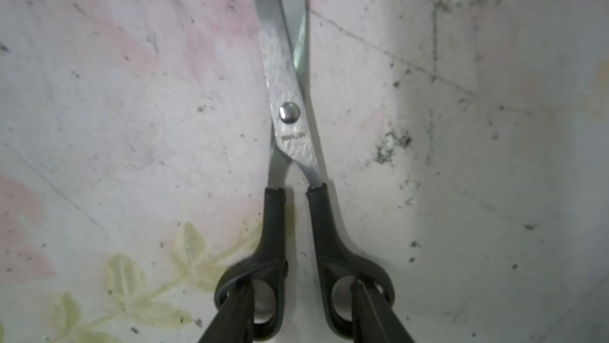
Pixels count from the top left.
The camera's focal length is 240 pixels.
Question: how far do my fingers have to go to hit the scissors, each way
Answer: Left by 6 mm, then up by 91 mm, then forward by 16 mm.

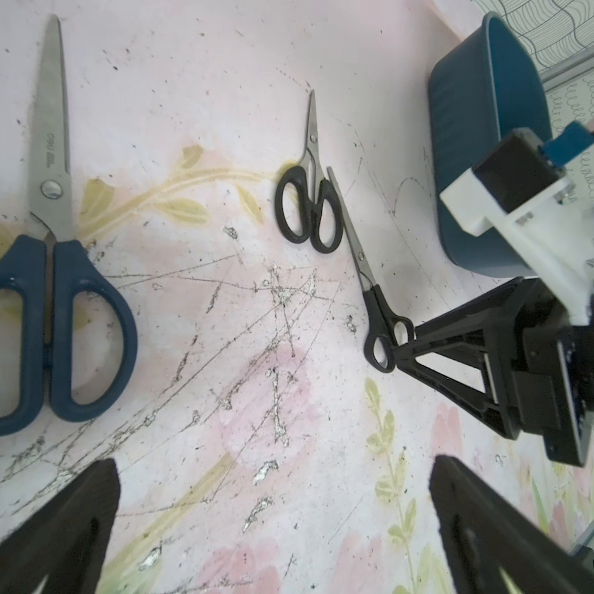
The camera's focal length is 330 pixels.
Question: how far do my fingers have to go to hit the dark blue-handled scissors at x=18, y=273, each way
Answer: Left by 98 mm, then up by 36 mm, then forward by 54 mm.

